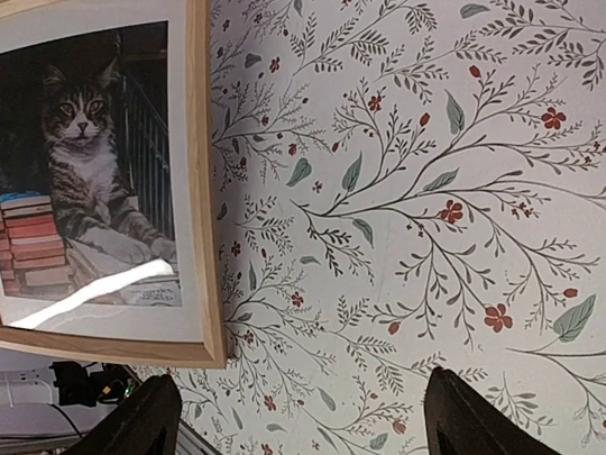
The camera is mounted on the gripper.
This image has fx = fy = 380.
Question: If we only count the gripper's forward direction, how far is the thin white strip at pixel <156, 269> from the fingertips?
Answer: Around 10.0 inches forward.

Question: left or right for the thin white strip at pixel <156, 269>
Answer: Left.

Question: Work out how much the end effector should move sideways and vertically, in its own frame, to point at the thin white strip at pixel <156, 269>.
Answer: Move 5.8 inches left and 5.6 inches down.

